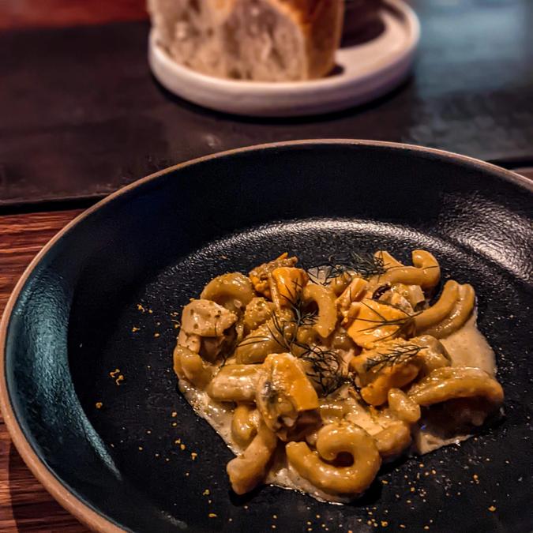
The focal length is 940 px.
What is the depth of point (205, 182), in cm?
47.8
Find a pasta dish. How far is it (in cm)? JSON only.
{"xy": [335, 368], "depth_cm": 39.6}
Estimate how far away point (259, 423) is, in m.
0.375
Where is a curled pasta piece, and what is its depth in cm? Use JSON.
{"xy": [456, 386], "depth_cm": 37.4}
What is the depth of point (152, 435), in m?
0.380
